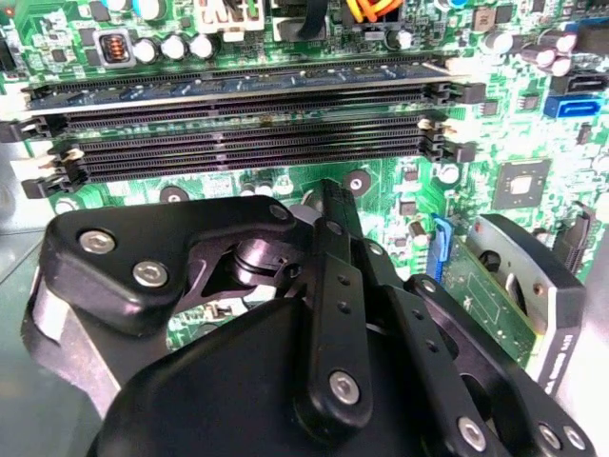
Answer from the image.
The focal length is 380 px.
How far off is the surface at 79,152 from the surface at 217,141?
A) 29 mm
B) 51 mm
B
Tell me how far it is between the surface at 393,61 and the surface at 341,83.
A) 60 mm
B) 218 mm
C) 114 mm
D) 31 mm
D
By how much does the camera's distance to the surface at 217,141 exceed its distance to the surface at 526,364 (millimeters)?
28 mm
